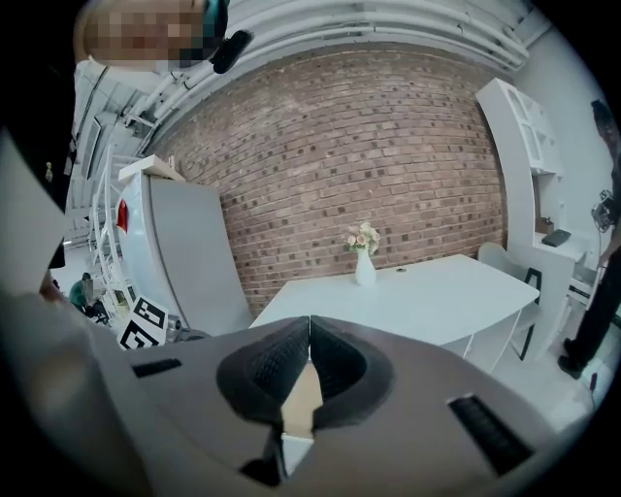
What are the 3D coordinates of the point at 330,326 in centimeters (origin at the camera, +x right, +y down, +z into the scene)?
(1.2, 5.0, 8.5)

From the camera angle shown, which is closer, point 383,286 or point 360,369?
point 360,369

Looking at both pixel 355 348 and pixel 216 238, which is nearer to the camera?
pixel 355 348

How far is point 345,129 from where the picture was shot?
735mm

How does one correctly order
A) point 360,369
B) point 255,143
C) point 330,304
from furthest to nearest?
1. point 255,143
2. point 330,304
3. point 360,369

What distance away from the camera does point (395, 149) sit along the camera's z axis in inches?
27.84

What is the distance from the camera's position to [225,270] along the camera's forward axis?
0.879m

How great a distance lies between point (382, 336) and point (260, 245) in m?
0.996

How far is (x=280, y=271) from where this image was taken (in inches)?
39.24

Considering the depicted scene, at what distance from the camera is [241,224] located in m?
0.982

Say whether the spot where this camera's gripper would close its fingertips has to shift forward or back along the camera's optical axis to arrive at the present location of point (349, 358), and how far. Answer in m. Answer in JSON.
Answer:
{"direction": "back", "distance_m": 0.045}

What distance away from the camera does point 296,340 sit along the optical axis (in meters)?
0.083

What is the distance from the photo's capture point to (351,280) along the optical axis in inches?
32.13

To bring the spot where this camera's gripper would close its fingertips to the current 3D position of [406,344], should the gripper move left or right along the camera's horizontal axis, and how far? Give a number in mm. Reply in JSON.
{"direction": "right", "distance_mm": 55}

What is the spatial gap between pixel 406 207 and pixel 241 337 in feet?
3.169

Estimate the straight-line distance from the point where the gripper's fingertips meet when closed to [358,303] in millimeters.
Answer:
552

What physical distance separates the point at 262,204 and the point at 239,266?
506mm

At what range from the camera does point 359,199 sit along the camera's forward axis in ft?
2.664

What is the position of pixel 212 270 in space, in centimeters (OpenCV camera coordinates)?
(-58.3, 14.2, 77.0)

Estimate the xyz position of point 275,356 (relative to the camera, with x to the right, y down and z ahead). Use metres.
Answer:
(-0.018, 0.056, 0.063)

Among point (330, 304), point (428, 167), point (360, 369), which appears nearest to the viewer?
point (360, 369)

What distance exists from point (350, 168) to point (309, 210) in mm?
352

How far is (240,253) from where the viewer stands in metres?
1.031

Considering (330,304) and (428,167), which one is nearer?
(330,304)

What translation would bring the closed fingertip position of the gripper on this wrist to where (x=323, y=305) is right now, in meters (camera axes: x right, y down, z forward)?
(0.066, 0.210, 0.523)

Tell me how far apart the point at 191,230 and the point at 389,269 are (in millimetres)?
1156

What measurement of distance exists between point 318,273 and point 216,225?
0.736 meters
